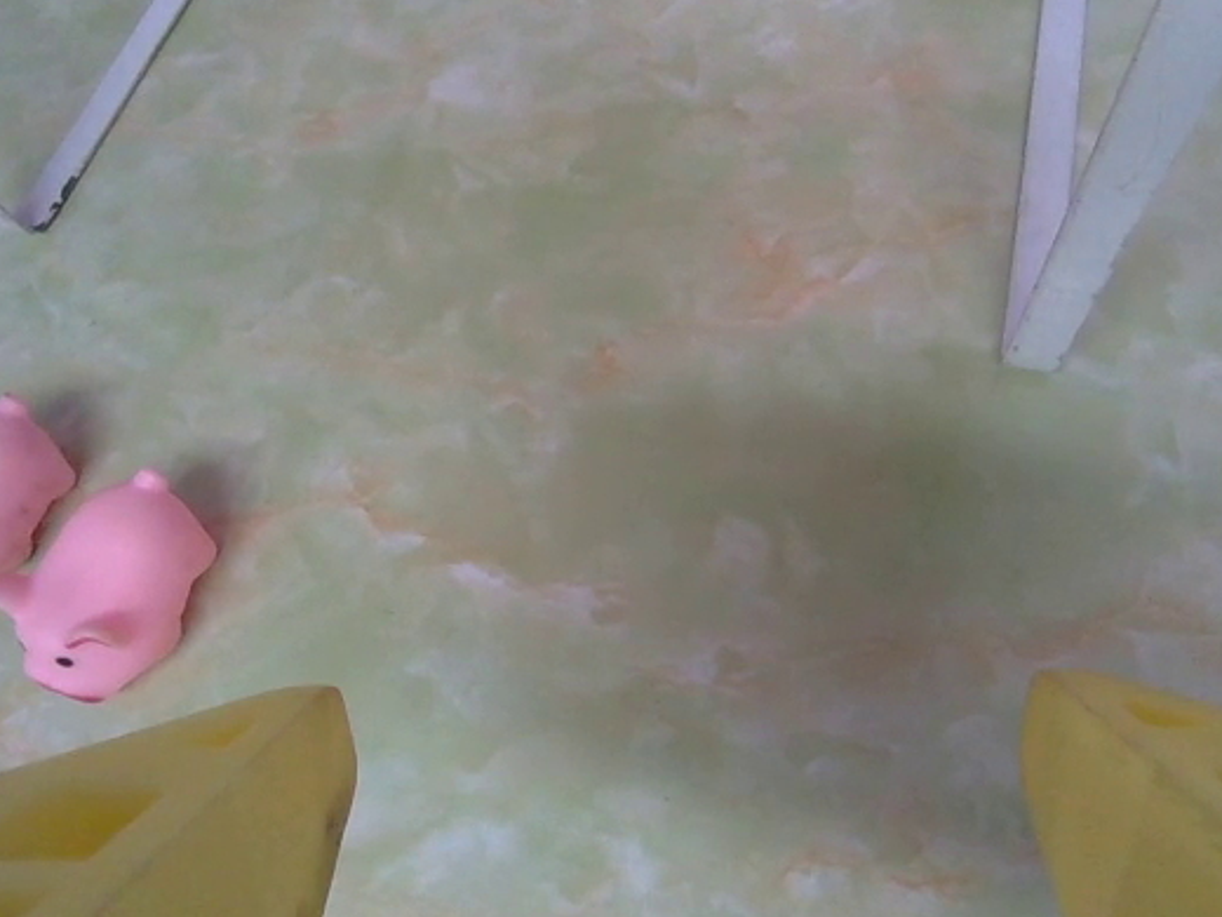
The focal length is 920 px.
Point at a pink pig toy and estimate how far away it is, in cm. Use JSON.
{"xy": [95, 614], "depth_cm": 18.8}
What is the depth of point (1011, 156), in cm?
24.0
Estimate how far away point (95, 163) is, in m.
0.28
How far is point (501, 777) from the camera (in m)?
0.19
